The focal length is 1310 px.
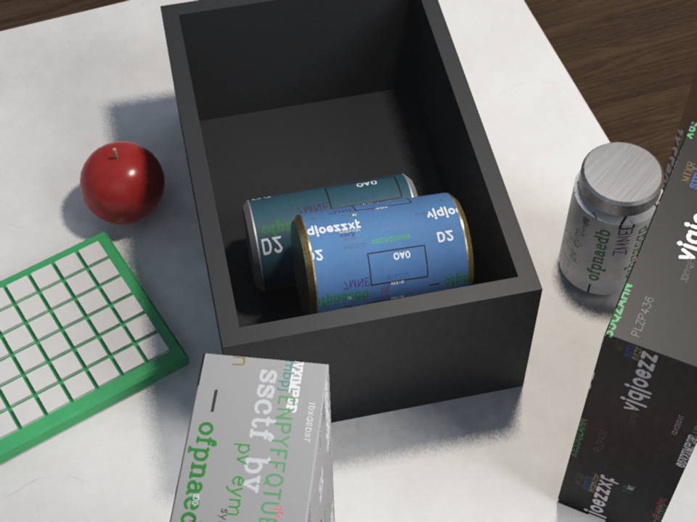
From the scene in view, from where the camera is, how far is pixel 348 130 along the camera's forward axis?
104.0 centimetres

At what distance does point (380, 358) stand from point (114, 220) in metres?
0.251

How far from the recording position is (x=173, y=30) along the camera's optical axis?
942 millimetres

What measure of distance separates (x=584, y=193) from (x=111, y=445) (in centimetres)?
36.1

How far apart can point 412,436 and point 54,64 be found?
45.3 cm

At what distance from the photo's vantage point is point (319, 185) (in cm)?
100.8

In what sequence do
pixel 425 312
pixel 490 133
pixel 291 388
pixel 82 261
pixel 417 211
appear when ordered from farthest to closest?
pixel 490 133 > pixel 82 261 > pixel 417 211 > pixel 425 312 > pixel 291 388

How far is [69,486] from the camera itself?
866 millimetres

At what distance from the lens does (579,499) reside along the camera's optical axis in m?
0.839

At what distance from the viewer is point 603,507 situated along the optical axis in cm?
83.3

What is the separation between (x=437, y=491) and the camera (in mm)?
861

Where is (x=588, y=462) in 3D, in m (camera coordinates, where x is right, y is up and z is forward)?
(0.146, -0.123, 0.798)

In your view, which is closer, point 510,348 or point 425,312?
point 425,312

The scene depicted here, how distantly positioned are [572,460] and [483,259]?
165 mm

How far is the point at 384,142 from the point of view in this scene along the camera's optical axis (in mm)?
1033

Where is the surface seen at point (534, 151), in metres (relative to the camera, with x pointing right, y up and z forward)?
(0.146, 0.087, 1.030)

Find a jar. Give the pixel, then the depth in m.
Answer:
(609, 216), 0.875 m

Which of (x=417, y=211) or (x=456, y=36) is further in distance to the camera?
(x=456, y=36)
